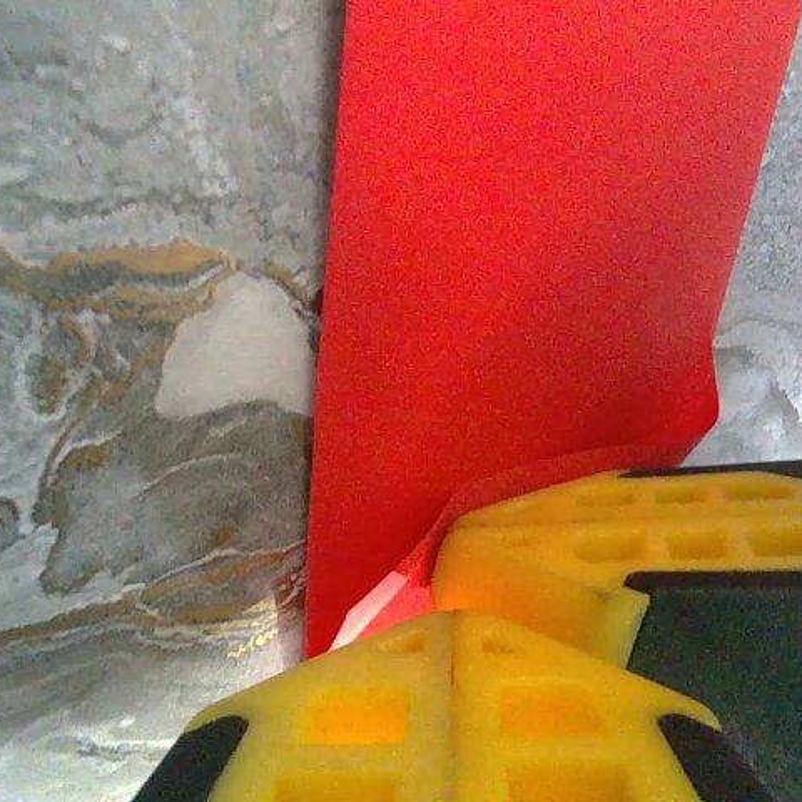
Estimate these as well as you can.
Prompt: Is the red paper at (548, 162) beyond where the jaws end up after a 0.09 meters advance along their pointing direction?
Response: No

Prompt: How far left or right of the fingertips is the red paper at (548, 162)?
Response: 1.5 centimeters to the right, roughly.

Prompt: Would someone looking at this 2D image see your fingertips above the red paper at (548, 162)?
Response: No.

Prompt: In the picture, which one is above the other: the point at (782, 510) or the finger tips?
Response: In the picture, the point at (782, 510) is above the finger tips.

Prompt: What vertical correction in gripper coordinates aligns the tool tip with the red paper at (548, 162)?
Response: It's 6.2 centimeters up in the gripper's frame.

